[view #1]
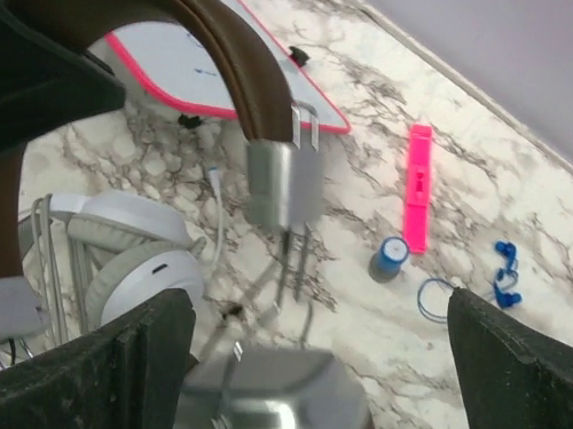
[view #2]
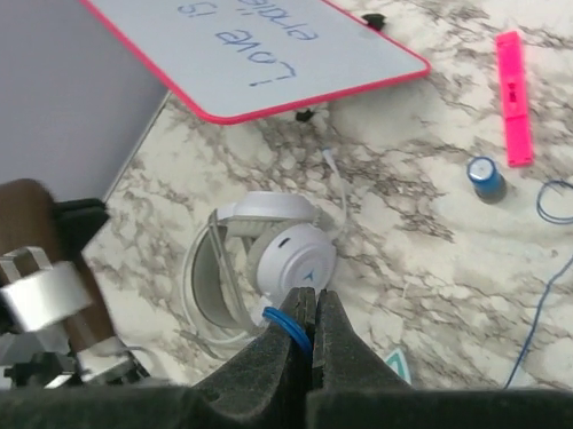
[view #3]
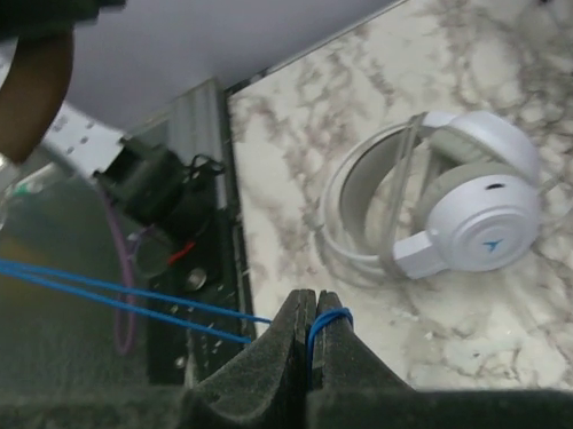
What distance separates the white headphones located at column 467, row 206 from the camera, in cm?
Roughly 38.3 cm
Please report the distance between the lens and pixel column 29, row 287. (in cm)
Roughly 79.7 cm
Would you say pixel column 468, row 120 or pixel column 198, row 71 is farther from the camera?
Pixel column 198, row 71
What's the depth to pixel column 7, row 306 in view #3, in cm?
Roughly 80.0 cm
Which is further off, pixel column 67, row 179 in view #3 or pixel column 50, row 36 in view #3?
Pixel column 67, row 179 in view #3
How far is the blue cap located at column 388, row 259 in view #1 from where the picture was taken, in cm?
Roughly 46.9 cm
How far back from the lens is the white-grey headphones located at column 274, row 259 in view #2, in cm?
Roughly 53.4 cm
